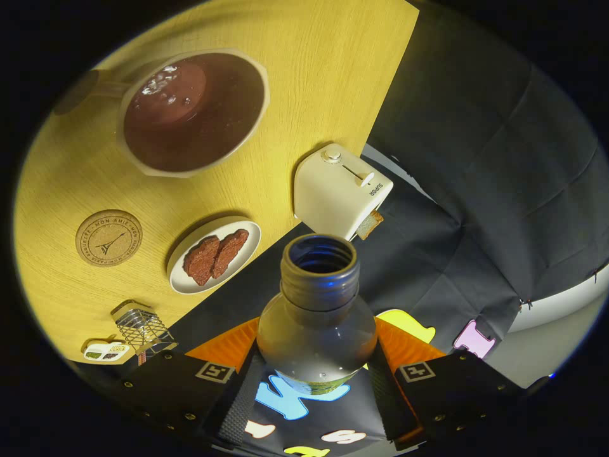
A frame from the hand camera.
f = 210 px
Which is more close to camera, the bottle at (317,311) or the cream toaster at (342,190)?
the bottle
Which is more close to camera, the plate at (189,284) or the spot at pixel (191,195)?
the spot at pixel (191,195)
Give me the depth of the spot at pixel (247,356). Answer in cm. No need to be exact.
9 centimetres
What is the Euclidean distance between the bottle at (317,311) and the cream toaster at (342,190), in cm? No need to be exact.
30 centimetres
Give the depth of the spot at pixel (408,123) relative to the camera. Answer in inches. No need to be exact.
27 inches
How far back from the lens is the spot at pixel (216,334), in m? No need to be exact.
0.56 metres
